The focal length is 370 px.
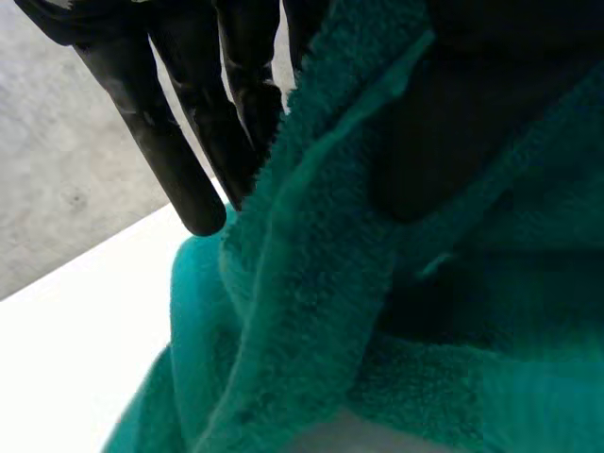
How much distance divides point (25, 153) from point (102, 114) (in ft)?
0.444

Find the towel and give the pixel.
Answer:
[312, 312]

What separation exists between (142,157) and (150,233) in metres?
0.208

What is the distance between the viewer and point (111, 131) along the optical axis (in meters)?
0.618

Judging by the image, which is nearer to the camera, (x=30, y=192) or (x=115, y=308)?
(x=115, y=308)

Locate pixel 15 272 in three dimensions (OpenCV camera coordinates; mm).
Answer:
(-391, 58, 500)

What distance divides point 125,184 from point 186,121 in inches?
7.44

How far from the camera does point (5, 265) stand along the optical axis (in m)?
0.492

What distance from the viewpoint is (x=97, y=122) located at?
23.65 inches

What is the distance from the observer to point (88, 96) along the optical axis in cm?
59.1

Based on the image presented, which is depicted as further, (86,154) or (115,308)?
(86,154)

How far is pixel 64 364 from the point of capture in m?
0.253

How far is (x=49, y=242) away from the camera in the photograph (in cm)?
53.5

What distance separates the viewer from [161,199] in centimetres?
68.7

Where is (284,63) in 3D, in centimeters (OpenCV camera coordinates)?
(-5.0, -45.3, 100.6)

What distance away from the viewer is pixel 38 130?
1.743 ft

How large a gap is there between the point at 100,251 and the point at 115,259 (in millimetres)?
96
